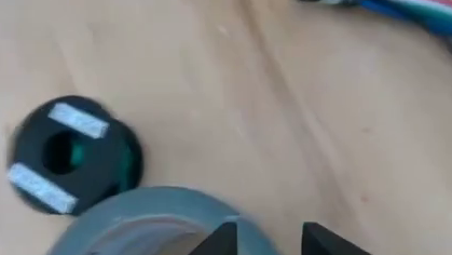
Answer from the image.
<question>Do you agree or disagree: the gripper isn't to the right of the spool at 74,165 in the wrist camera image. Answer in JSON.</question>
<answer>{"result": "disagree"}</answer>
<question>On which side of the grey tape roll at 104,249, right or left as the camera sees it, should a brace go so it doesn't tip when the gripper pulls it sideways? Answer in JSON.</question>
<answer>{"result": "right"}</answer>
